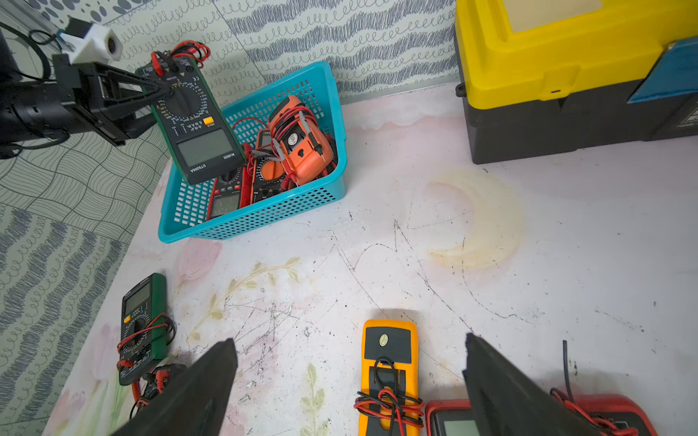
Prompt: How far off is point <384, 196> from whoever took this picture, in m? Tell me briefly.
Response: Along the camera's viewing axis, point <384, 196> is 0.418 metres out.

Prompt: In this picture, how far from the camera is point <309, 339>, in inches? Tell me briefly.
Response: The camera sees point <309, 339> at a depth of 14.4 inches.

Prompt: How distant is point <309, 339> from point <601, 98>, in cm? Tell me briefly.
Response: The Euclidean distance from point <601, 98> to point <309, 339> measures 43.8 centimetres.

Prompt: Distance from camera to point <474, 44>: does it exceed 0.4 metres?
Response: no

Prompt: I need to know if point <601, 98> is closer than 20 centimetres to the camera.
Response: no

